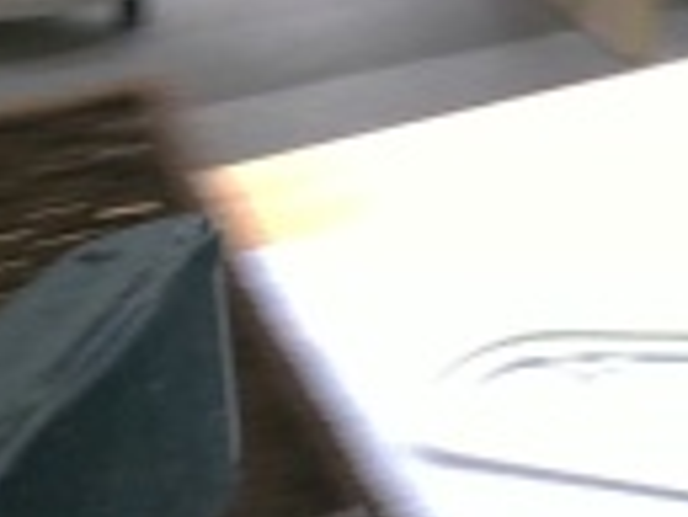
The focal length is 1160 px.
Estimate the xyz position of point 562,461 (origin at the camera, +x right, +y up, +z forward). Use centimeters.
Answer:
(7.5, -6.9, 39.2)

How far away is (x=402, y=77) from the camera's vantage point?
1878 mm

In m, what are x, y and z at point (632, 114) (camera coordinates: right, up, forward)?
(0.158, 0.079, 0.615)

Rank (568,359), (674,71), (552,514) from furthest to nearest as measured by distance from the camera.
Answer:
1. (674,71)
2. (568,359)
3. (552,514)

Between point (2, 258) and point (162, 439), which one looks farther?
point (2, 258)

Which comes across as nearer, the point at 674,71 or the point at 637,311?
the point at 637,311

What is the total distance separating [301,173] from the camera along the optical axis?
22.52 inches

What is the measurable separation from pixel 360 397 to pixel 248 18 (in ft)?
5.576

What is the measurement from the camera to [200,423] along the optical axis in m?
0.095

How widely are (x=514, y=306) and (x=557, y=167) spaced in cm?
11.8

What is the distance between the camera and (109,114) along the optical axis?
36.5 centimetres

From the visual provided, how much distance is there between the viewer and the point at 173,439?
91 mm

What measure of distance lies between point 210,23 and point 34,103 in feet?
5.642

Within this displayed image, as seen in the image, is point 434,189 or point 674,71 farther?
point 674,71

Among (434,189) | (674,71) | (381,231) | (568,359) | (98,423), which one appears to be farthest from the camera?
(674,71)

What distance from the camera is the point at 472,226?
0.504m

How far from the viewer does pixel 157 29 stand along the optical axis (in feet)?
6.634

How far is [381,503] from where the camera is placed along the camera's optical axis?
0.738 feet

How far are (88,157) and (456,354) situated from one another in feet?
0.499

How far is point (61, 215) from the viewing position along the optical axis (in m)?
0.378

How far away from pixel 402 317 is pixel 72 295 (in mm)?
371

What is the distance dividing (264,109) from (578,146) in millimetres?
1245

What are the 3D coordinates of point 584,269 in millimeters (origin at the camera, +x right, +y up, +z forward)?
(101, -5, 477)
